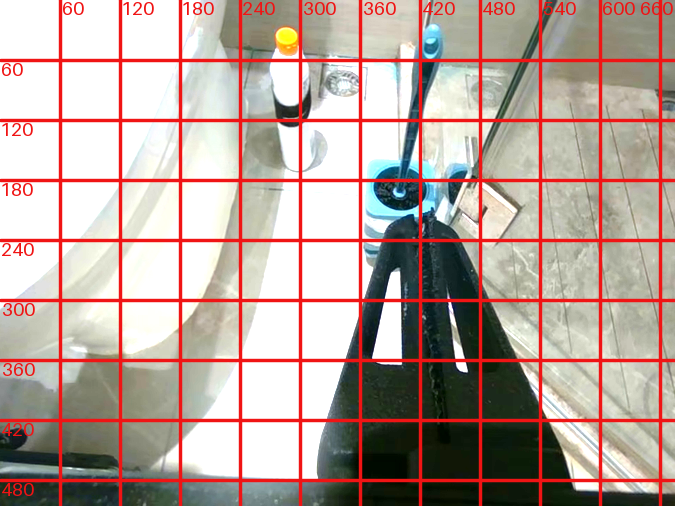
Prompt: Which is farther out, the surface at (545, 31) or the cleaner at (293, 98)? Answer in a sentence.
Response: Looking at the surface at (545, 31) and the cleaner at (293, 98), the one further back is the cleaner at (293, 98).

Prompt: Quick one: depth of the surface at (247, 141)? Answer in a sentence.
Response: Relative to the camera, the surface at (247, 141) sits at a depth of 87.4 cm.

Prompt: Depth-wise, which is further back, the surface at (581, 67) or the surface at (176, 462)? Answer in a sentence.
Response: Between the surface at (581, 67) and the surface at (176, 462), the more distant from the lens is the surface at (176, 462).

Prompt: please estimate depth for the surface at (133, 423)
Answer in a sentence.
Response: Seen from the camera, the surface at (133, 423) lies at a depth of 67.6 cm.

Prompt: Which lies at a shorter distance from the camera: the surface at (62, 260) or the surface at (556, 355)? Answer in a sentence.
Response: When the surface at (62, 260) and the surface at (556, 355) are compared by distance to the camera, the closer is the surface at (62, 260).

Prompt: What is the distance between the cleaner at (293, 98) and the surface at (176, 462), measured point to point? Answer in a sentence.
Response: As the crow flies, the cleaner at (293, 98) to the surface at (176, 462) is 55.4 cm.

